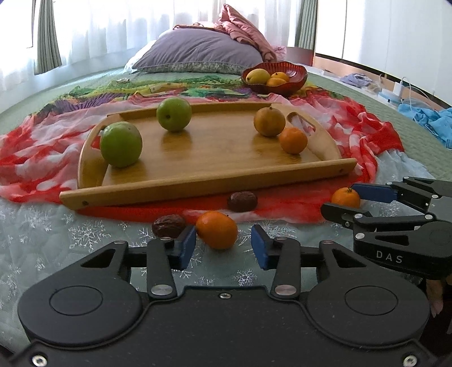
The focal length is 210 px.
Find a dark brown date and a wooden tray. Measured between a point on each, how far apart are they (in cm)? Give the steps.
Dark brown date: pixel (242, 201), depth ≈ 20.5 cm
Wooden tray: pixel (219, 154), depth ≈ 28.5 cm
Difference across the image ≈ 6.0 cm
Depth difference = 28.5 - 20.5 = 8.0 cm
Total distance = sqrt(difference across the image^2 + depth difference^2) = sqrt(6.0^2 + 8.0^2) = 10.0 cm
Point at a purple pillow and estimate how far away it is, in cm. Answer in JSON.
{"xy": [192, 50], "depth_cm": 88.5}
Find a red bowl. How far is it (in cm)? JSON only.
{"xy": [297, 73], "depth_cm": 61.6}
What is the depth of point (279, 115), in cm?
31.7
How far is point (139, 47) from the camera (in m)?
1.328
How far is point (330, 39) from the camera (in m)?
1.238
